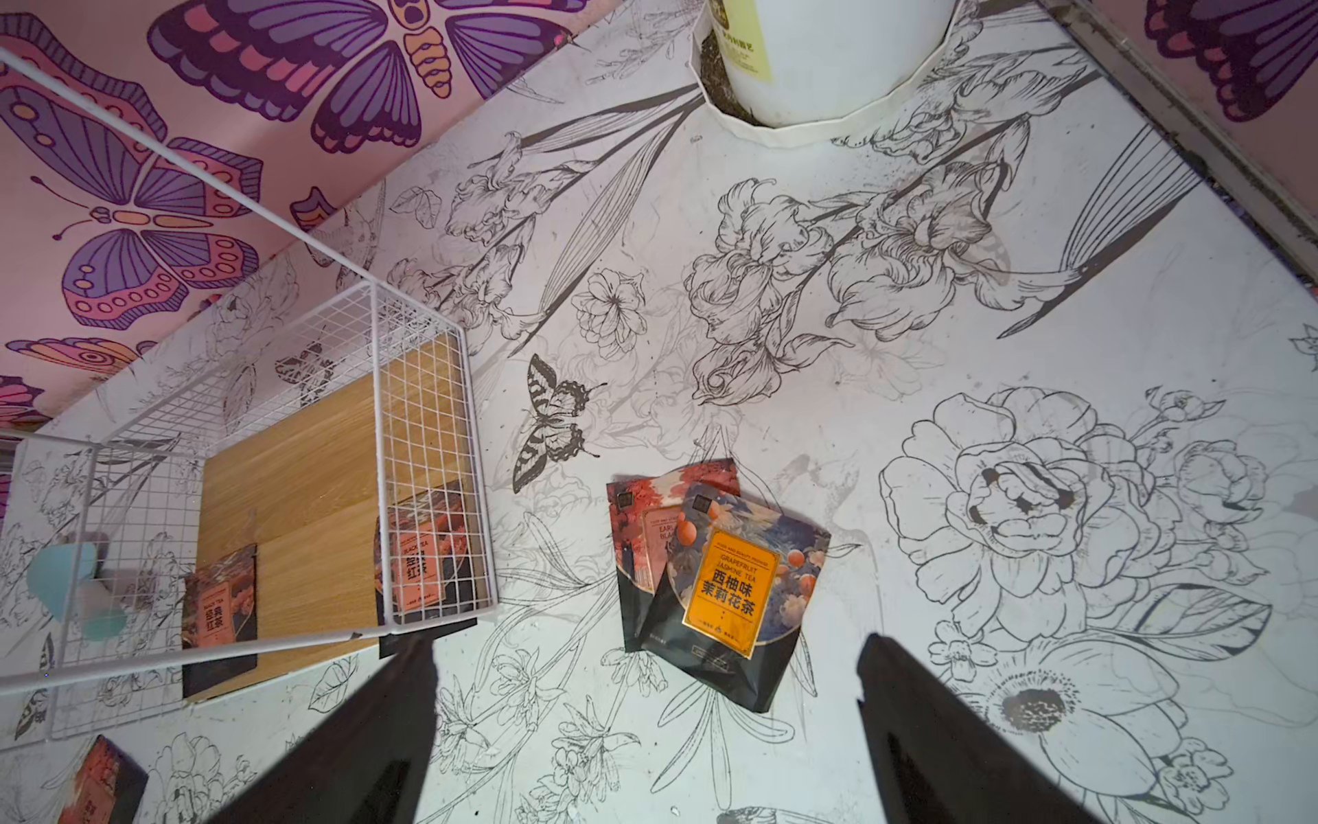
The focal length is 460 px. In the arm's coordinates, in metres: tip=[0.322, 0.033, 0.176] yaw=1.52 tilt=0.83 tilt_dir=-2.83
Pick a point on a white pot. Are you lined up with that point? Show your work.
White pot: at (817, 58)
Spot straight below the gripper: (763, 604)
Gap right in the image ≈ 0.052 m
Gap up in the image ≈ 0.255 m
Image right, in the arm's axes = (cos(yaw), sin(yaw)) = (cos(1.52), sin(1.52)) = (0.051, 0.999)
Image up, in the arm's axes = (-sin(yaw), cos(yaw)) = (-0.999, 0.051)
Move = gap right × image right + gap up × image up = 0.052 × (0.051, 0.999) + 0.255 × (-0.999, 0.051) = (-0.252, 0.065) m
Target = tip + move = (0.322, 0.033) + (-0.252, 0.065) = (0.070, 0.098) m
Length of the move = √((-0.252)² + 0.065²) = 0.260 m
Lined up (within 0.02 m)? 0.260 ≥ 0.02, so no
